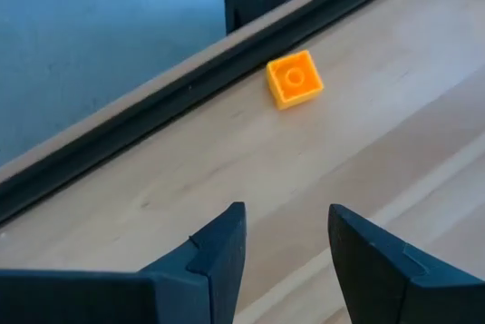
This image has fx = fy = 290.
**The small yellow block @ 295,84 is how far from the camera? Answer in a sentence.**
The small yellow block @ 295,84 lies at roughly 21.9 centimetres from the camera.

**Ignore everything else; how wide is the small yellow block @ 295,84? Answer in a sentence.**
Width-wise, the small yellow block @ 295,84 comes in at 3.7 centimetres.

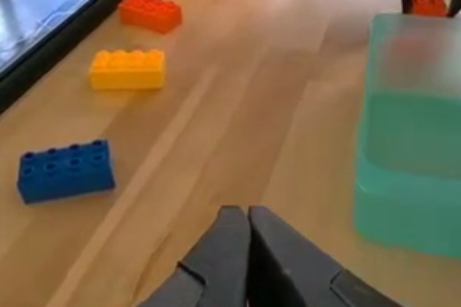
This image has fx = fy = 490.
**The blue block @ 66,171 is how far from the camera? Answer in a sentence.**
The blue block @ 66,171 lies at roughly 33.6 centimetres from the camera.

**Ignore everything else; how wide is the blue block @ 66,171? Answer in a sentence.**
Width-wise, the blue block @ 66,171 comes in at 3.5 centimetres.

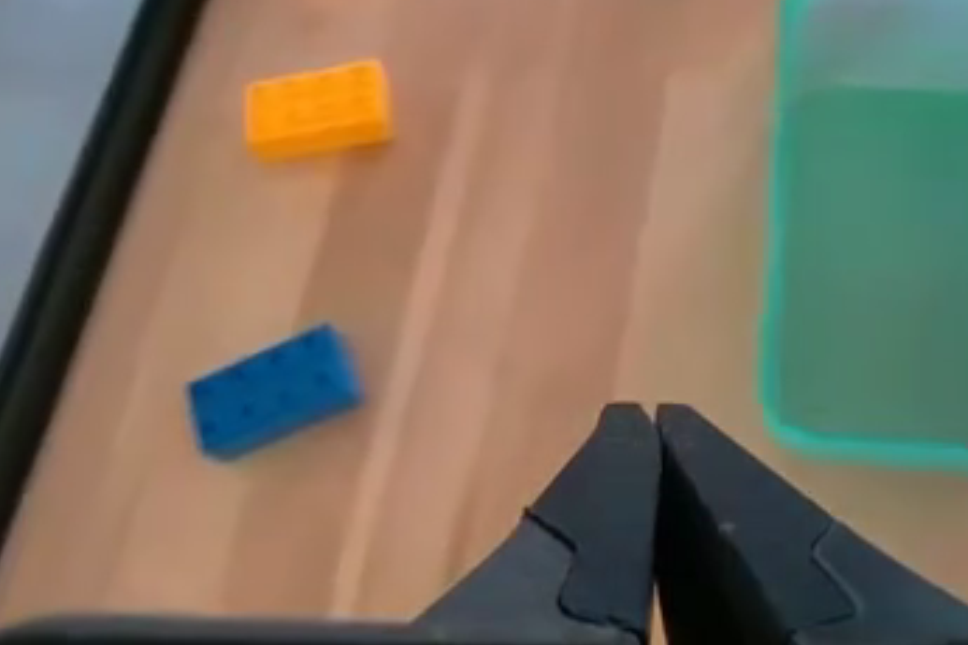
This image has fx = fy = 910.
**The blue block @ 290,388 is how far from the camera? Answer in a sentence.**
The blue block @ 290,388 lies at roughly 36.3 centimetres from the camera.

**Ignore everything else; how wide is the yellow four-stud block @ 321,110? Answer in a sentence.**
Width-wise, the yellow four-stud block @ 321,110 comes in at 3.7 centimetres.

